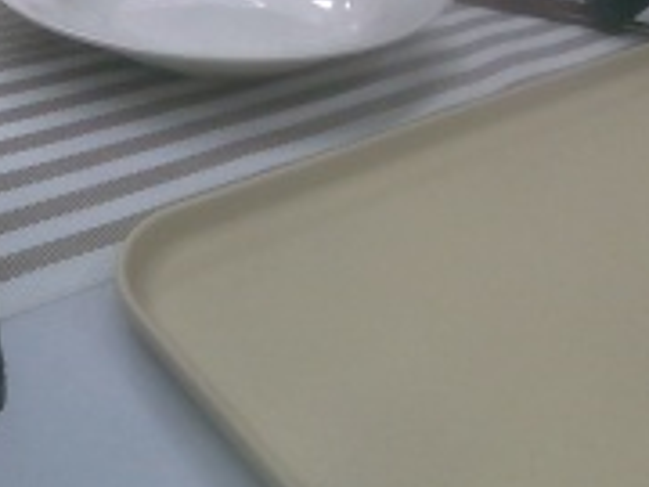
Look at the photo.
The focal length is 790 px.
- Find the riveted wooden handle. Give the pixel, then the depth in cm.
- I can't answer that: there isn't a riveted wooden handle in the photo.
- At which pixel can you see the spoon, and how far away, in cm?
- I can't answer that: there isn't a spoon in the photo.
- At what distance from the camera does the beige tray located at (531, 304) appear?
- 24.2 cm
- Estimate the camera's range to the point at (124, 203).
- 26.4 cm
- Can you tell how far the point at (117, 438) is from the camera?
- 18.9 cm
